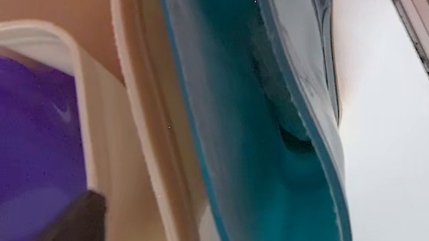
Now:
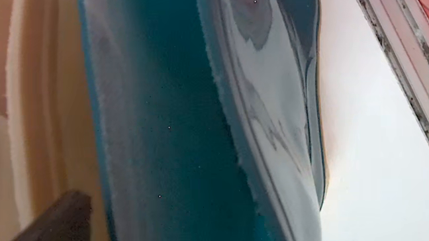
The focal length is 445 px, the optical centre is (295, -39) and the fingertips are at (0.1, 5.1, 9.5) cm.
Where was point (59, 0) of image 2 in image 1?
out of view
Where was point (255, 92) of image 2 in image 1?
[291, 46]
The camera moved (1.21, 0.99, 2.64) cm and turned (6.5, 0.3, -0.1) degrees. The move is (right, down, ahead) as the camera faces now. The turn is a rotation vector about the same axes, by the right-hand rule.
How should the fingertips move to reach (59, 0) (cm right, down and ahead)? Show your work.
Same point in image 1: out of view, so can't triangulate
Estimated depth ≈ 13.3 cm
Right of the camera = (x - centre x) * depth / focal length = (59 - 295) * 13.3 / 445 = -7.1 cm
Down from the camera = (y - centre y) * depth / focal length = (0 - (-39)) * 13.3 / 445 = 1.2 cm
Offset = (right, down, depth) - fingertips = (-7.1, 1.2, 13.3) - (0.1, 5.1, 9.5) = (-7.2, -3.9, 3.8) cm
Between the fingers? no
